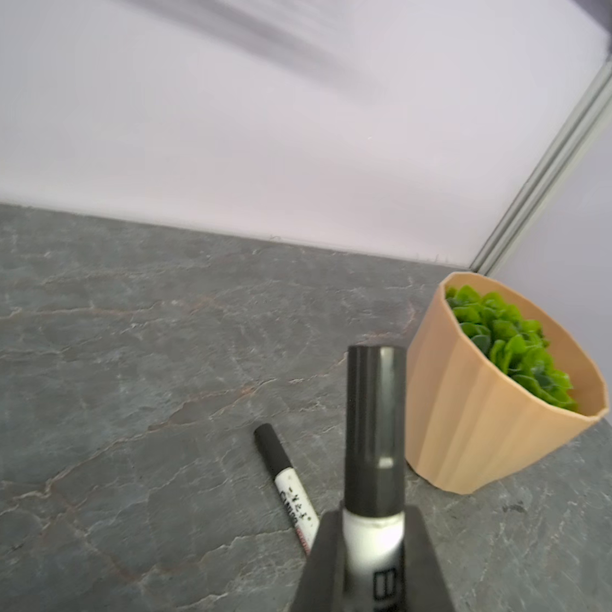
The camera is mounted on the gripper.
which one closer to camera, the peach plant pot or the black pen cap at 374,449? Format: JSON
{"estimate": "black pen cap"}
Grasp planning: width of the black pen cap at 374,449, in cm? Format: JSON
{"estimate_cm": 1.2}
